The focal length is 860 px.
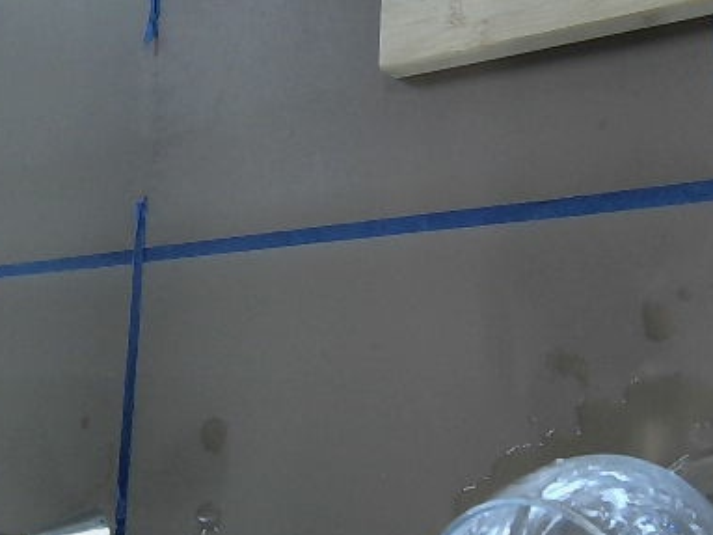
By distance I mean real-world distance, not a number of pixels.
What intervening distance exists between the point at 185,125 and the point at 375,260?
0.632ft

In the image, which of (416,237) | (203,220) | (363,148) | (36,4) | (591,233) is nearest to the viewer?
(591,233)

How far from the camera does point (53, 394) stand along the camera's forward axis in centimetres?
64.6

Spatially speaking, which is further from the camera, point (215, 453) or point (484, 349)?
point (215, 453)

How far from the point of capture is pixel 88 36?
684 mm

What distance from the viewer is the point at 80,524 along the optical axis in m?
0.589

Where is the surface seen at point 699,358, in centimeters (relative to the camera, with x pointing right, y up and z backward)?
(15.2, -4.1, -36.9)

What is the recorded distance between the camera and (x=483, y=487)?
0.426 m

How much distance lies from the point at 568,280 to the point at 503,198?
0.191ft

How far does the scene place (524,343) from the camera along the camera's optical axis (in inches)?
16.67

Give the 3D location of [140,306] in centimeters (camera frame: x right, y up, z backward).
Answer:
(-14.5, -2.7, -60.3)

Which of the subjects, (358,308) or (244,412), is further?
(244,412)

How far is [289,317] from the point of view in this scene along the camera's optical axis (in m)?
0.520

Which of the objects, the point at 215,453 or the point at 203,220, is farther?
the point at 203,220

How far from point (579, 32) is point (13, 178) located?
486 millimetres

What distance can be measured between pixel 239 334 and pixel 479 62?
0.221m

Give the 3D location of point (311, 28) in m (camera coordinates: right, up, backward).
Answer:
(-0.027, 0.148, -0.543)

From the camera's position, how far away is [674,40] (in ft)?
1.306

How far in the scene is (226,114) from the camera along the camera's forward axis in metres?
0.579

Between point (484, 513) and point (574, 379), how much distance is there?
210mm

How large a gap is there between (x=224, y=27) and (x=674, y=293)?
0.359 m

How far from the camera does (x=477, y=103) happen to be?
0.461 m

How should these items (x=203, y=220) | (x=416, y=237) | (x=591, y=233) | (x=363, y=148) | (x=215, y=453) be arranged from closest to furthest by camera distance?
(x=591, y=233) → (x=416, y=237) → (x=363, y=148) → (x=215, y=453) → (x=203, y=220)
